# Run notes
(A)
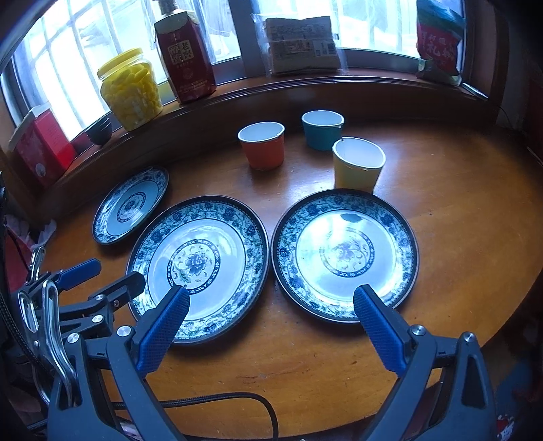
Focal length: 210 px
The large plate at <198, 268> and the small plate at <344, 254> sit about 14.6 cm from each other.
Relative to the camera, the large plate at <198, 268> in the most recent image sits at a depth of 20.2 cm.
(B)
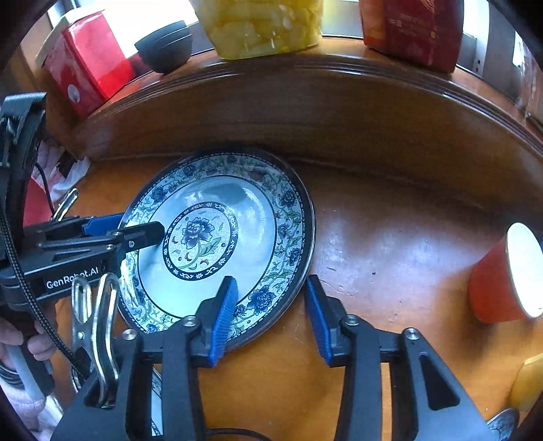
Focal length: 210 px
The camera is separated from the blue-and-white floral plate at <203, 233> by 15.5 cm.
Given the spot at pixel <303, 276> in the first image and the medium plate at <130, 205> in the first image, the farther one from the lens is the medium plate at <130, 205> in the first image.
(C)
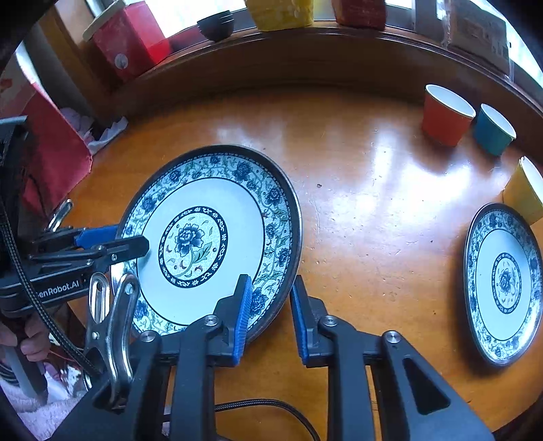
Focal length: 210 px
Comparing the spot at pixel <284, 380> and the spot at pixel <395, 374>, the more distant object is the spot at pixel <284, 380>.
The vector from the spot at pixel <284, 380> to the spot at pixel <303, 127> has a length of 22.2 cm.
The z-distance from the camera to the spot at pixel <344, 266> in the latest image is 13.1 cm.
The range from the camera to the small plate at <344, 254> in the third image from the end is 19.0 cm.
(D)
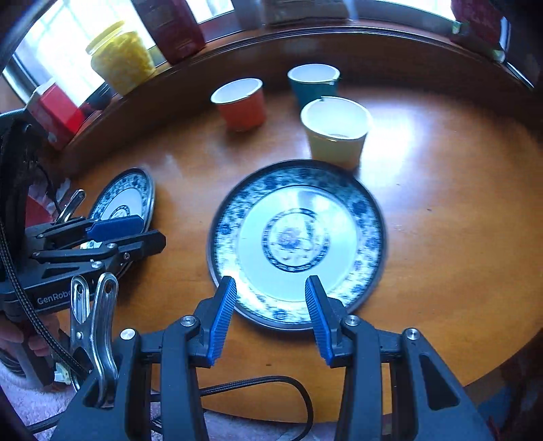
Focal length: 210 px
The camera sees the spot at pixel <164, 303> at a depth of 18.4 cm.
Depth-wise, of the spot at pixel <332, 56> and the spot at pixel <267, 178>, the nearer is the spot at pixel <267, 178>.
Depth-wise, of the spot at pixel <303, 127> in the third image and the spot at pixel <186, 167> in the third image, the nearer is the spot at pixel <186, 167> in the third image.
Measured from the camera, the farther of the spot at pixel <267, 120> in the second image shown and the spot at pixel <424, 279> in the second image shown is the spot at pixel <267, 120> in the second image shown.
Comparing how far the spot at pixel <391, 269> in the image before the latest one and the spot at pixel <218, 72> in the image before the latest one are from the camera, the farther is the spot at pixel <218, 72> in the image before the latest one.
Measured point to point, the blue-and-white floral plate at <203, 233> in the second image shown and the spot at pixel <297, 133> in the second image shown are 11.8 cm apart.
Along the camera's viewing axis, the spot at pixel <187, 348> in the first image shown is 16.7 cm out.
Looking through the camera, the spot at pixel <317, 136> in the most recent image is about 15.2 cm away.
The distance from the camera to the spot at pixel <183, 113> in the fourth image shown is 31.9 cm.
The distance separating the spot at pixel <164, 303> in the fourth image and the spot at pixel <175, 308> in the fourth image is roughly 1.7 cm.
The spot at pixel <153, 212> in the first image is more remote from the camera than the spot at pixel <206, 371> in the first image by 11.4 cm.
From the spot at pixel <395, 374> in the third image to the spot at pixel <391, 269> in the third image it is 8.6 cm.
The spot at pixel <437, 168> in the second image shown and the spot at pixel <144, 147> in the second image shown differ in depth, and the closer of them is the spot at pixel <437, 168> in the second image shown.
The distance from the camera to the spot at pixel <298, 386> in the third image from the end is 10.3 cm.
